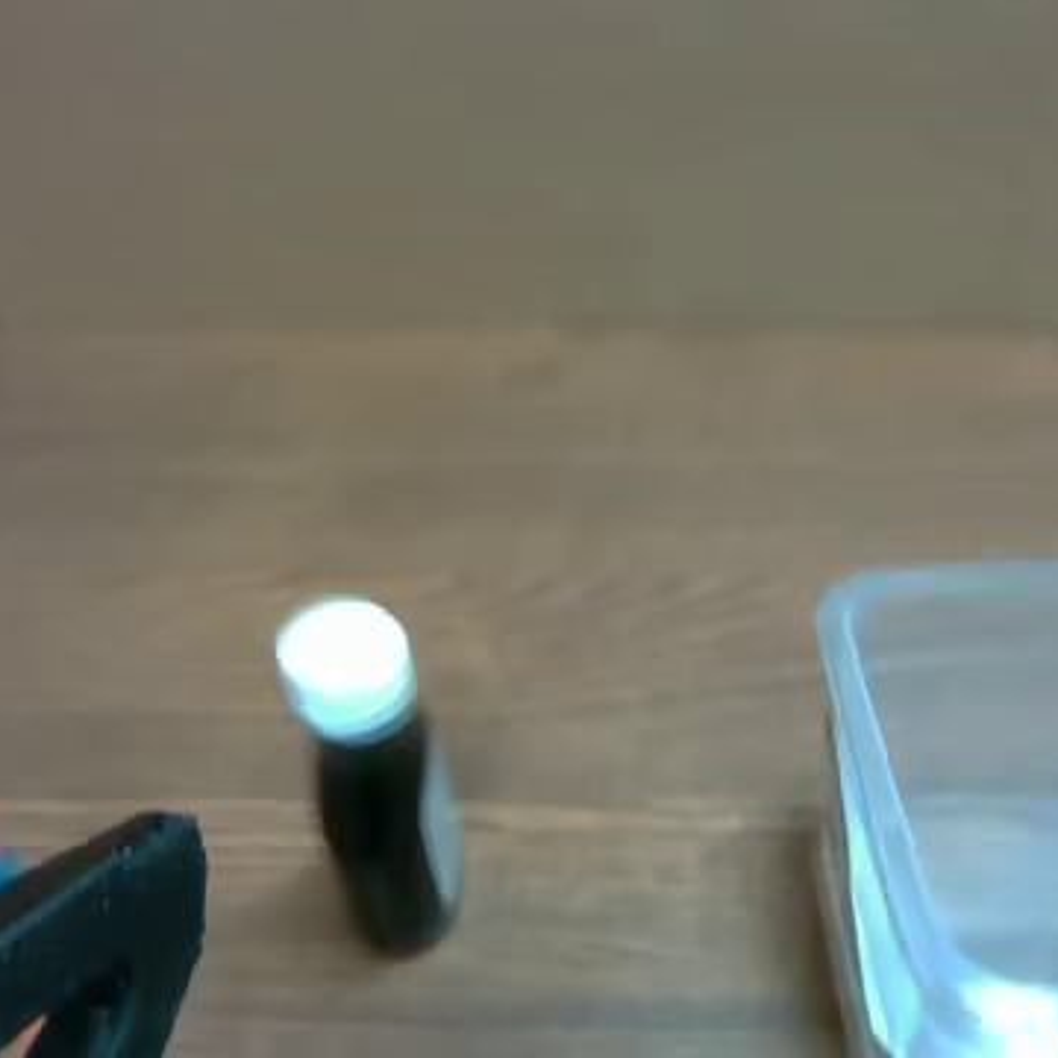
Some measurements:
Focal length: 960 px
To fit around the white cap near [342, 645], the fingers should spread 3.1cm.
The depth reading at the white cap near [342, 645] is 24.2cm.
